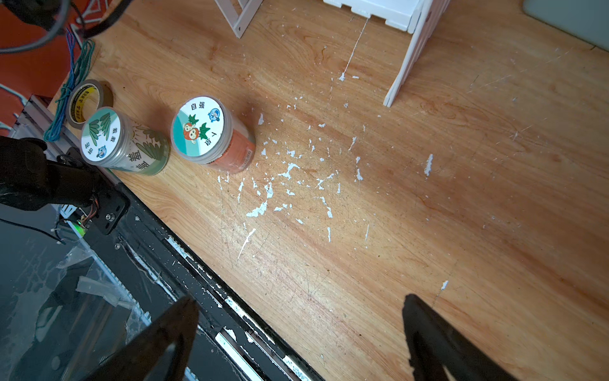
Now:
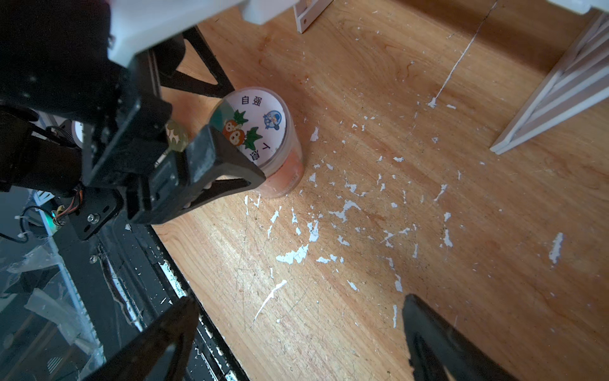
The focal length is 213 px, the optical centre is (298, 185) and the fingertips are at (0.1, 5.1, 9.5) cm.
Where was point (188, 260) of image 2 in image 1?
[185, 231]
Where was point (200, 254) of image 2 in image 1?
[193, 224]
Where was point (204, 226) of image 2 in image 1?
[192, 204]
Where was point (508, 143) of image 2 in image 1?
[393, 97]
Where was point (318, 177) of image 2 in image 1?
[268, 151]
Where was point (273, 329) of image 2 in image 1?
[251, 262]
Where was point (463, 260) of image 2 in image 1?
[370, 187]
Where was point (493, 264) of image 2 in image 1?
[389, 185]
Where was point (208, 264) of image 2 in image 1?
[200, 230]
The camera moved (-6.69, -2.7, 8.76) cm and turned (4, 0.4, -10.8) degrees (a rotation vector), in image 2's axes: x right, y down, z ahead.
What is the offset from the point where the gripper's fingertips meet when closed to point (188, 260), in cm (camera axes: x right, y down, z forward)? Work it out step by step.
Same point in image 1: (185, 231)
Lens distortion: small
With the camera's turn undone = (185, 231) rotated by (-4, -0.4, 10.8) degrees = (173, 224)
Parallax in y = 224 - 260 = -36 px
Pixels from centre = 224 - 185 = 39 px
Depth = (focal length × move down - pixels from centre × move ahead) / parallax = (213 × (-2.7) - 39 × 8.76) / (-36) = (-575.1 - 341.64) / (-36) = -916.74 / (-36) = 25.5 cm
Right of the camera ≈ -13.1 cm
Down from the camera ≈ 8.3 cm
From the fingertips = (right, down, depth) - fingertips = (-13.1, 8.3, 25.5) - (0.1, 5.1, 9.5) = (-13.2, 3.2, 16.0) cm
Is that point where the fingertips would close? no
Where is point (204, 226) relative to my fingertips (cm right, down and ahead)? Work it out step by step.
Same point in image 1: (192, 204)
Lens distortion: small, but non-square pixels can throw off triangulation
Depth ≈ 26.8 cm
Right of the camera ≈ -11.7 cm
Down from the camera ≈ 4.8 cm
From the fingertips = (right, down, depth) - fingertips = (-11.7, 4.8, 26.8) - (0.1, 5.1, 9.5) = (-11.8, -0.3, 17.3) cm
Is that point where the fingertips would close? no
